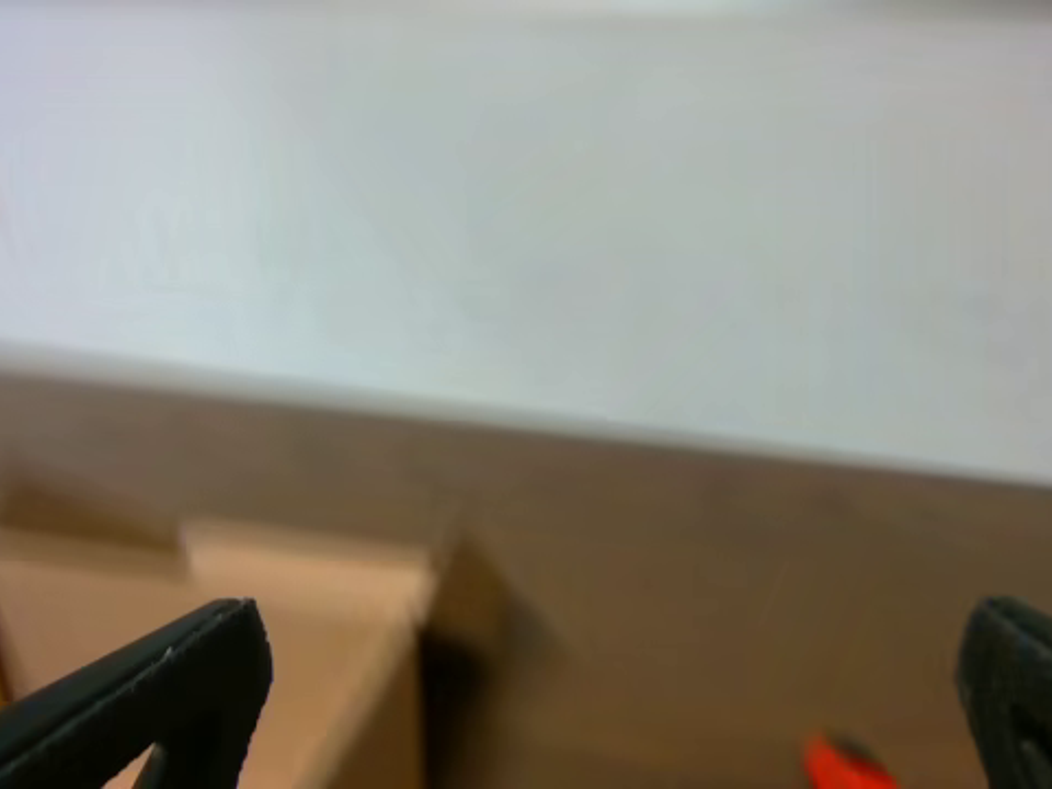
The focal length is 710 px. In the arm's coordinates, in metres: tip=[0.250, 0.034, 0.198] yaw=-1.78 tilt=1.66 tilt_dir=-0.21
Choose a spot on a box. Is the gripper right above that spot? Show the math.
Box: pixel (88, 581)
Spot straight below the gripper: below the picture
Gap right in the picture: about -0.203 m
Gap up in the picture: about 0.160 m
Picture right, in the arm's axes = (cos(yaw), sin(yaw)) = (cos(-1.78), sin(-1.78)) = (-0.208, -0.978)
Picture up, in the arm's axes = (-sin(yaw), cos(yaw)) = (0.978, -0.208)
Move = gap right * picture right + gap up * picture up = -0.203 * (-0.208, -0.978) + 0.160 * (0.978, -0.208) = (0.199, 0.165) m
Goal = tip + move = (0.250, 0.034) + (0.199, 0.165) = (0.449, 0.199) m
Length of the move = sqrt(0.199^2 + 0.165^2) = 0.259 m
Lined up (within 0.02 m)? 0.259 >= 0.02, so no
